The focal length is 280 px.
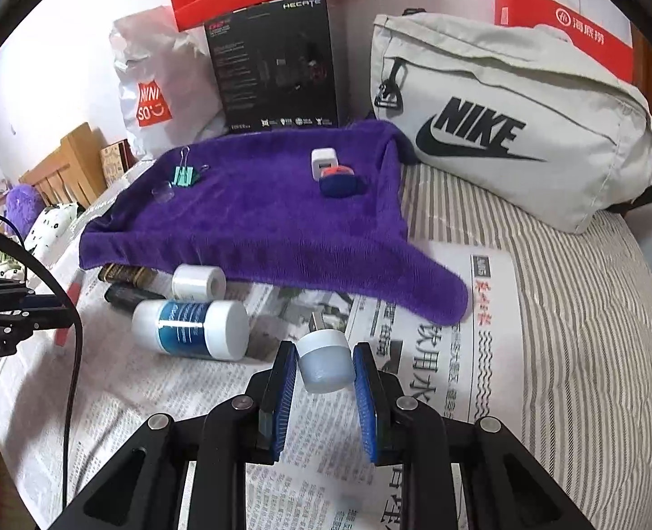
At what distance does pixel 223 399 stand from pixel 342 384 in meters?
0.082

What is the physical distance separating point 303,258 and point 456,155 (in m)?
0.205

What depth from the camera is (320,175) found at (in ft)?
0.921

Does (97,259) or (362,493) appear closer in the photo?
(362,493)

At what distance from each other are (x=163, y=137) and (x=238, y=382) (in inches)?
18.41

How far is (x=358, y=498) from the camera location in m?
0.096

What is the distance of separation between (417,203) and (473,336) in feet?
0.483

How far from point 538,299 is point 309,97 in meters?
0.400

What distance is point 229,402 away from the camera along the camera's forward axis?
0.074 m

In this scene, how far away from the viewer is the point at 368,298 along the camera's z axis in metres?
0.182

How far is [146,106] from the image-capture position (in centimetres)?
34.5

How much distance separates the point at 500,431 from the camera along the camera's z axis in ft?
0.188

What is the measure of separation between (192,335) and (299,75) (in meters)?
0.389

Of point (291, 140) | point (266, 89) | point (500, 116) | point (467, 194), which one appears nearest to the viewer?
point (500, 116)

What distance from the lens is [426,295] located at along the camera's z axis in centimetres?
15.8

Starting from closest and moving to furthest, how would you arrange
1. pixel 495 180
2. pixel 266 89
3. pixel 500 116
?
1. pixel 500 116
2. pixel 495 180
3. pixel 266 89

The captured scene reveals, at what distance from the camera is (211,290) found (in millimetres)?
179

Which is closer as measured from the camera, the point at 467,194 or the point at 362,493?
the point at 362,493

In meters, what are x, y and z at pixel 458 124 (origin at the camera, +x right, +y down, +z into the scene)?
(0.134, -0.145, 0.234)

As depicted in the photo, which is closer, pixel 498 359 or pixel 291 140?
pixel 498 359

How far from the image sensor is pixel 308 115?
39.8 cm

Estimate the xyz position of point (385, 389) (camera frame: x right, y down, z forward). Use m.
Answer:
(0.020, 0.042, 0.085)

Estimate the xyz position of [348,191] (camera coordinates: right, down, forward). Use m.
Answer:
(0.021, -0.070, 0.255)
